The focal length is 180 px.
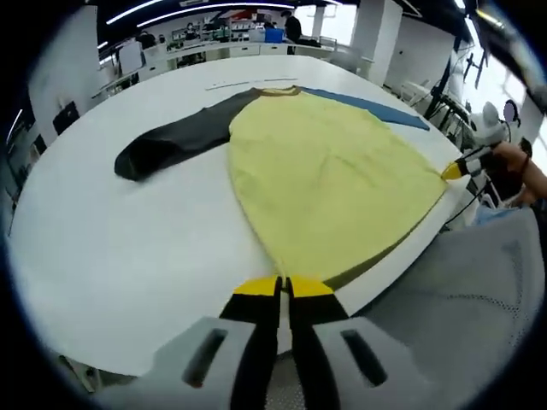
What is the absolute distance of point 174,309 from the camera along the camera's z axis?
12.3cm

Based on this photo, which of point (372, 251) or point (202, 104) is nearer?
point (372, 251)

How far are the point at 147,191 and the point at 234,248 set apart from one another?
6.16 inches

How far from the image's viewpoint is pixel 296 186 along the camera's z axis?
21.0cm

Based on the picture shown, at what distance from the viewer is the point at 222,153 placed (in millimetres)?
246

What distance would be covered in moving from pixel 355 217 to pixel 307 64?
2.788 feet

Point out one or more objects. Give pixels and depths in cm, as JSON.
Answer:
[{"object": "garment", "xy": [325, 171], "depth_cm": 23.0}, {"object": "thin pale strip", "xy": [235, 84], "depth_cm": 43.6}]

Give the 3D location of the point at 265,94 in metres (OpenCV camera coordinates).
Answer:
(-0.038, -0.253, 0.368)

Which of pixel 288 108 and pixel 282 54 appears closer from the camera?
pixel 288 108

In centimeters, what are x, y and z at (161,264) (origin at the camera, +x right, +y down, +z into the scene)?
(-12.3, 6.4, 14.7)

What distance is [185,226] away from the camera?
17.5 centimetres

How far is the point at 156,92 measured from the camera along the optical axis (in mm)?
446

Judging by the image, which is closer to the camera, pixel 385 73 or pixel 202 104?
pixel 202 104

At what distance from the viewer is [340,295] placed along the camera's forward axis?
5.69 inches

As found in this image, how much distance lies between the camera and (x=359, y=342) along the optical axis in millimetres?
49

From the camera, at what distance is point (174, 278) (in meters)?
0.14

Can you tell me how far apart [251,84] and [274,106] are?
0.19 metres

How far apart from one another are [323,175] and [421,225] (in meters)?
0.16
